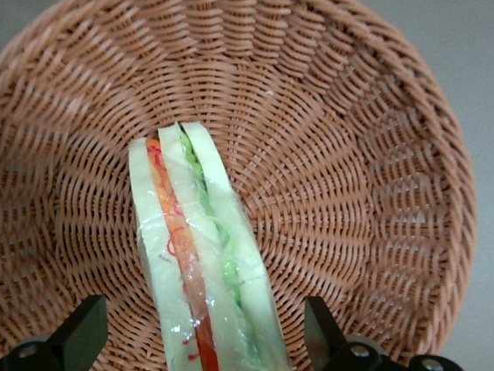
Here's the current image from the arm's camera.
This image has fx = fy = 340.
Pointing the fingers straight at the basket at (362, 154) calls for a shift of 0.099 m to the right and 0.067 m up.
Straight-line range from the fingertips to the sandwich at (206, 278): 0.029 m.
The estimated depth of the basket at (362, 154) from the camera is 0.225 m.
